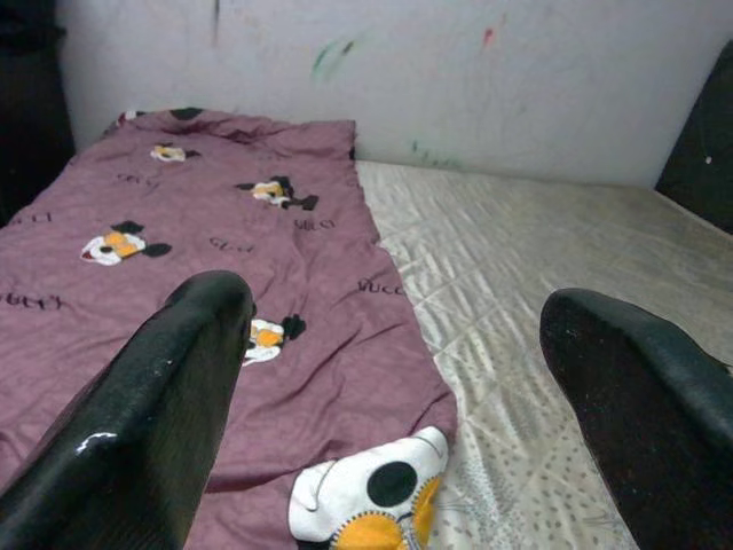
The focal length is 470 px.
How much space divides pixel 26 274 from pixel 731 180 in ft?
5.512

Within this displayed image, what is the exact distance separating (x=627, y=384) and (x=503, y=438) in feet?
1.777

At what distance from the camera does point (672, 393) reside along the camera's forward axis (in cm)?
6.2

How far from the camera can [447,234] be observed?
3.409ft

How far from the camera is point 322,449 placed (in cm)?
47.8

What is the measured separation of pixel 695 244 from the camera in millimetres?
1232

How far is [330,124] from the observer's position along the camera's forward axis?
51.15 inches

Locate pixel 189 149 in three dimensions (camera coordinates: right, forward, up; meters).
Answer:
(-0.456, 1.173, 0.316)

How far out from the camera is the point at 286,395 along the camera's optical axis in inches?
21.70

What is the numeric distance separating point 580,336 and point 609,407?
1.4 centimetres

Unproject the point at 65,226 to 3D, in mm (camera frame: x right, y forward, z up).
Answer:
(-530, 805, 83)

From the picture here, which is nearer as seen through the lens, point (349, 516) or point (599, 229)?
point (349, 516)

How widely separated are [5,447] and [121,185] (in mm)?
642

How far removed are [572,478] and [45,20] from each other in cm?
136.8

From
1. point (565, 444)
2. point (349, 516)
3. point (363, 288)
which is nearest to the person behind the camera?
point (349, 516)

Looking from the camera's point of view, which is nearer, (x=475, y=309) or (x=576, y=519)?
(x=576, y=519)

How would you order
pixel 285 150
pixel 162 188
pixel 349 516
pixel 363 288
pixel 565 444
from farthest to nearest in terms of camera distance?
pixel 285 150
pixel 162 188
pixel 363 288
pixel 565 444
pixel 349 516

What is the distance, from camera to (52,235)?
0.775 m

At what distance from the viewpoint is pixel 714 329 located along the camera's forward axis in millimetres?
862

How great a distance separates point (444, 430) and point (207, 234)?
576mm

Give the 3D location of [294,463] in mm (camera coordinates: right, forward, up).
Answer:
(-74, 463, -192)

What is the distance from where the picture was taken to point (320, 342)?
2.125ft

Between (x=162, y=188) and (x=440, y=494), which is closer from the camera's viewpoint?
(x=440, y=494)
